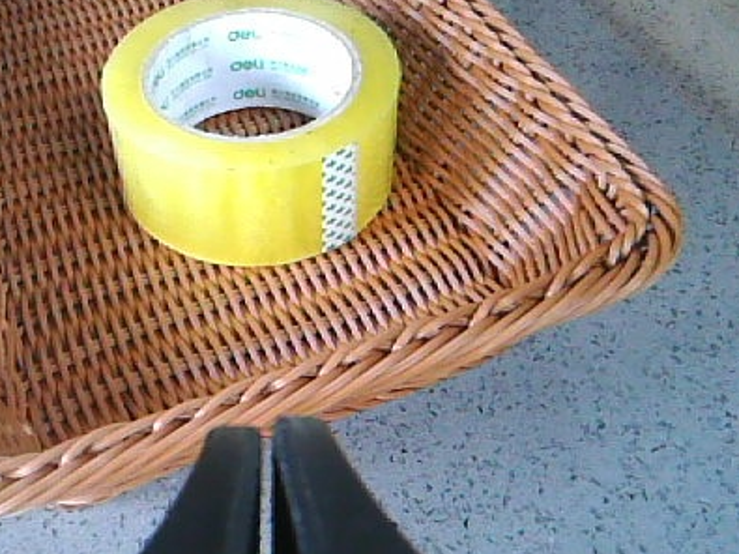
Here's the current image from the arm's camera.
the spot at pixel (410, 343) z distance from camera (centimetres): 25.1
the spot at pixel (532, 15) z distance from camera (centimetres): 46.0
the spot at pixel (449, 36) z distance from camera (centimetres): 36.3
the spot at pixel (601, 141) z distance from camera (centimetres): 30.6
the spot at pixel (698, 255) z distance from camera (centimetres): 36.2
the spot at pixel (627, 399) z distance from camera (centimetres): 32.1
